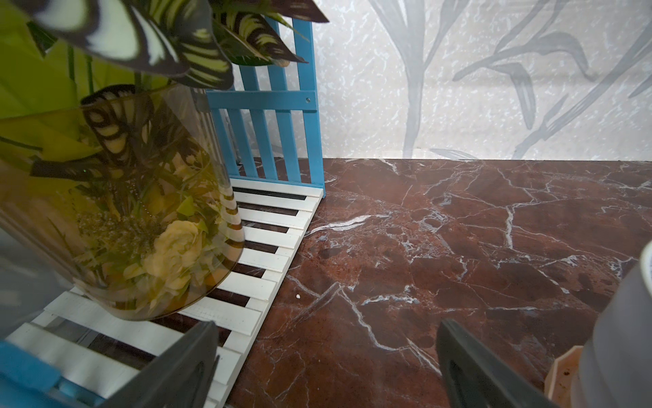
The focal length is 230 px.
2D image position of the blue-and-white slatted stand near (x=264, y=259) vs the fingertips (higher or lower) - higher
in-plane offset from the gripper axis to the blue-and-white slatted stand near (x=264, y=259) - 7 cm left and 7 cm down
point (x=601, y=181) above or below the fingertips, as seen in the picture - above
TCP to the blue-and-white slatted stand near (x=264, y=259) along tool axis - 13 cm
